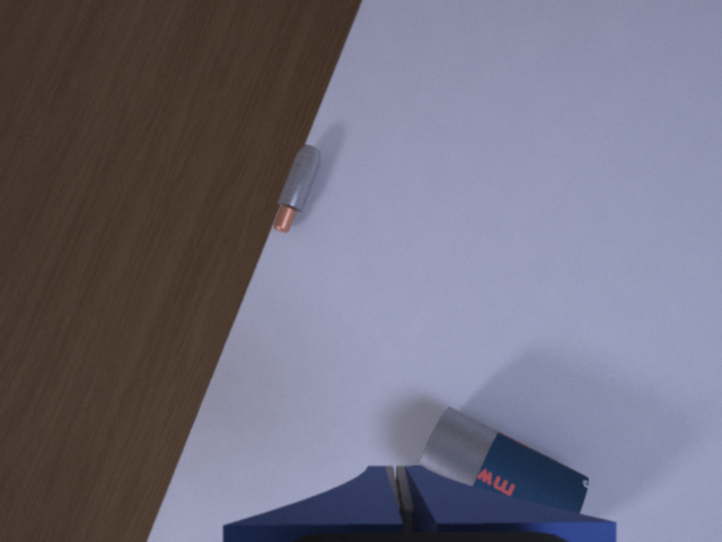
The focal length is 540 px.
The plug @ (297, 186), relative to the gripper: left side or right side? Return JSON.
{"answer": "left"}
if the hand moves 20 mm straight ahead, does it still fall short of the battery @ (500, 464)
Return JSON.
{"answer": true}
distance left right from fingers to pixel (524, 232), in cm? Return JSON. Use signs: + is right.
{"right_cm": 6.9}
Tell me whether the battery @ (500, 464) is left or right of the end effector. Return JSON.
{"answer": "right"}
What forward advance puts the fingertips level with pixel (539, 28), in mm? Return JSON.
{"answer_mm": 132}
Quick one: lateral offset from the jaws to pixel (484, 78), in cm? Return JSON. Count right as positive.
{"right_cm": 5.6}
